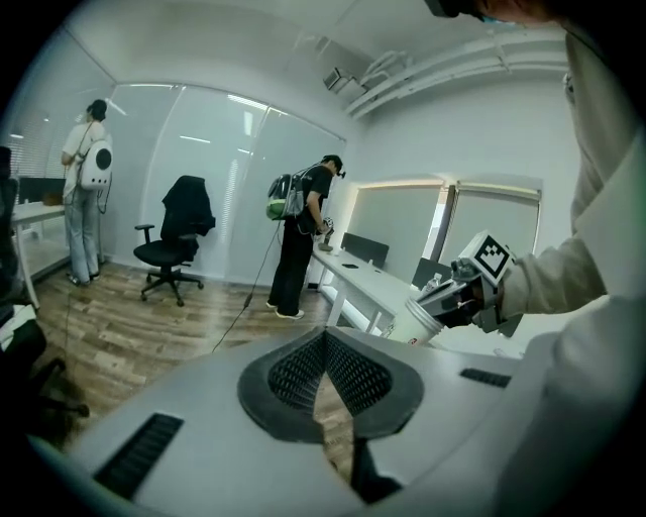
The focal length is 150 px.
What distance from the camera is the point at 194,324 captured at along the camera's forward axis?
0.940 m

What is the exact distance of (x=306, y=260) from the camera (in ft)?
4.597

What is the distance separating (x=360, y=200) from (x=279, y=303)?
5.770ft

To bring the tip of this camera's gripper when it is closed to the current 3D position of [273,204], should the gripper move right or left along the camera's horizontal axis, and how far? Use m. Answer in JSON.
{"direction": "left", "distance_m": 0.426}

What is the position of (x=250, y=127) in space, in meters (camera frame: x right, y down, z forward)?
(-0.854, -1.503, 1.370)

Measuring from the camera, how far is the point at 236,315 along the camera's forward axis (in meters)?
1.254

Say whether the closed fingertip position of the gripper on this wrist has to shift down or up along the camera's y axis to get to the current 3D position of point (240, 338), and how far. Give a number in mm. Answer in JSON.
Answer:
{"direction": "down", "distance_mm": 606}

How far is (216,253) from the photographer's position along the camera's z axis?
1.598 meters

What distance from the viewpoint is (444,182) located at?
109.8cm

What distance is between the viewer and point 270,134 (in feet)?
4.913

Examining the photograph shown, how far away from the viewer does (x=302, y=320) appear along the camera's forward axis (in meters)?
1.518

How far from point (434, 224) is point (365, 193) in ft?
3.674

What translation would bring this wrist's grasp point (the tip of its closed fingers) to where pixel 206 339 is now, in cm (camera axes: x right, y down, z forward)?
(-87.5, 57.2, 76.5)

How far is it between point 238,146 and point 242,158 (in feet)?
0.477

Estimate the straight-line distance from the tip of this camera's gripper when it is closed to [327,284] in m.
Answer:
2.391

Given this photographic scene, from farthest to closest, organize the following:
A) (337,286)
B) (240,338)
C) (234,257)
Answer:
(337,286)
(234,257)
(240,338)

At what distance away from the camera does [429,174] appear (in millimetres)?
1121

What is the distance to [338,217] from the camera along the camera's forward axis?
7.273 feet

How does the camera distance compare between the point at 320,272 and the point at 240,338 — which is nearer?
the point at 240,338

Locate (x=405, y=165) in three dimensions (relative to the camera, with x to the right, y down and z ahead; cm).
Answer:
(86.1, -95.7, 135.4)

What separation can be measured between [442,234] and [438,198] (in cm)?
34.6

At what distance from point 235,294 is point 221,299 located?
0.195m

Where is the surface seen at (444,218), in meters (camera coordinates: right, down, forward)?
(1.073, -0.328, 1.122)

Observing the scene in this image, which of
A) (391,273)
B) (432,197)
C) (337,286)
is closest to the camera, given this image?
(432,197)

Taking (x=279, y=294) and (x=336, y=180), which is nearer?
(x=279, y=294)

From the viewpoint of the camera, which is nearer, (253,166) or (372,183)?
(253,166)

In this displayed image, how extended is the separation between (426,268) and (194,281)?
219.2 centimetres
